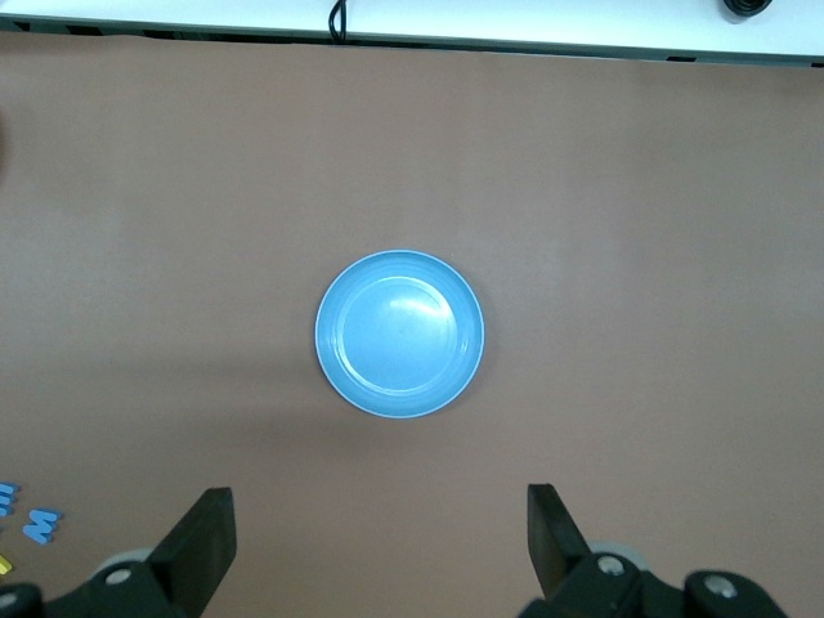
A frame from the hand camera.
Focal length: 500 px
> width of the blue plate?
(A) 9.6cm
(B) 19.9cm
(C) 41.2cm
B
